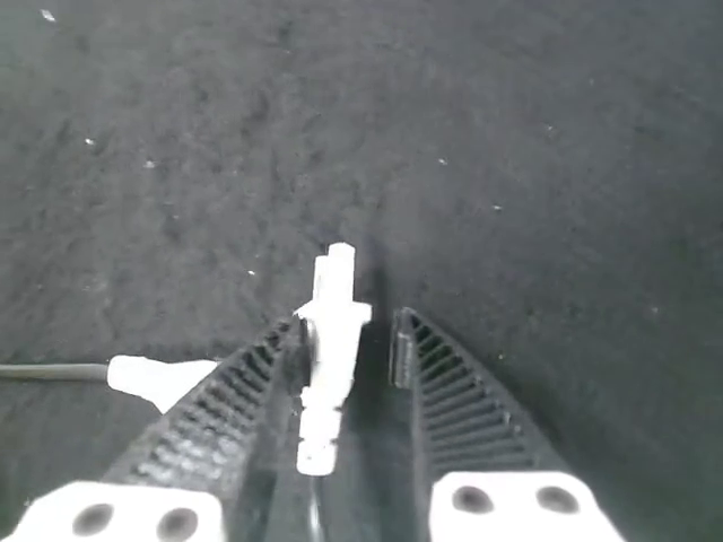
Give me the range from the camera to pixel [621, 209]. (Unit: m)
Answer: 0.116 m.
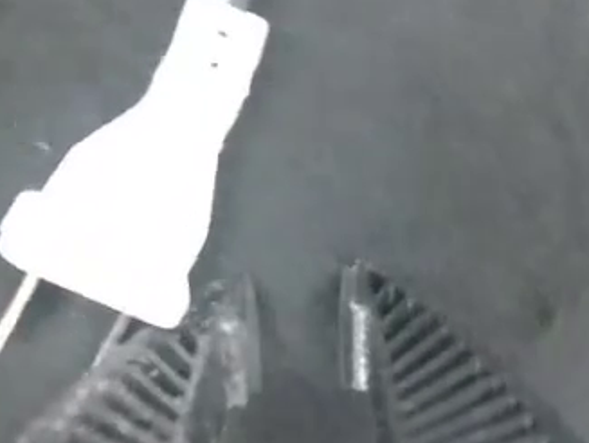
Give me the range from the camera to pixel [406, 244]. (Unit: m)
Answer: 0.119 m.
